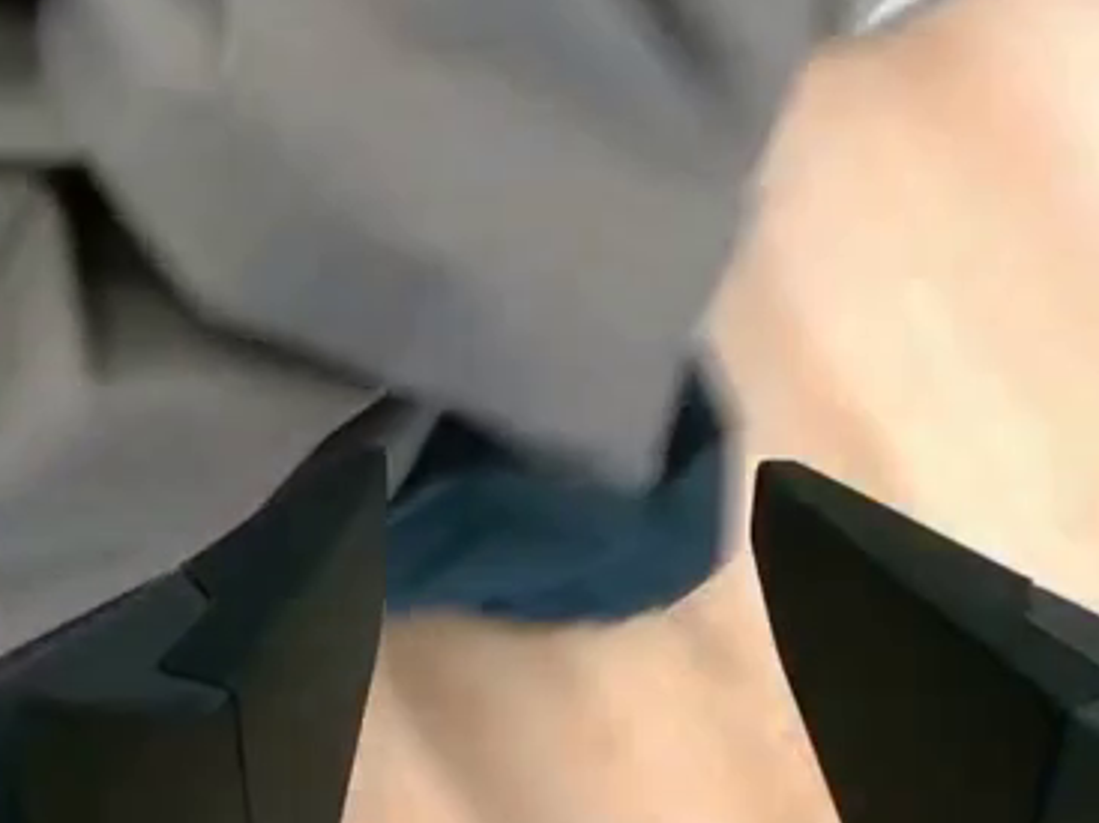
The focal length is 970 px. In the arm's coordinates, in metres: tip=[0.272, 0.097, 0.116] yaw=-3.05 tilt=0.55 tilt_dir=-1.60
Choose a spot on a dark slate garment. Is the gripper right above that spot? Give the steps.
Dark slate garment: at (555, 531)
Going straight down, the gripper lands at: (502, 500)
Error right in the image ≈ 0.011 m
Error up in the image ≈ -0.006 m
Image right, in the arm's axes = (cos(yaw), sin(yaw)) = (cos(-3.05), sin(-3.05)) = (-0.996, -0.091)
Image up, in the arm's axes = (-sin(yaw), cos(yaw)) = (0.091, -0.996)
Move = error right × image right + error up × image up = 0.011 × (-0.996, -0.091) + (-0.006) × (0.091, -0.996) = (-0.012, 0.005) m
New position = tip + move = (0.272, 0.097) + (-0.012, 0.005) = (0.260, 0.102) m
Length of the move = √((-0.012)² + 0.005²) = 0.013 m
Lined up (within 0.02 m)? 0.013 < 0.02, so yes
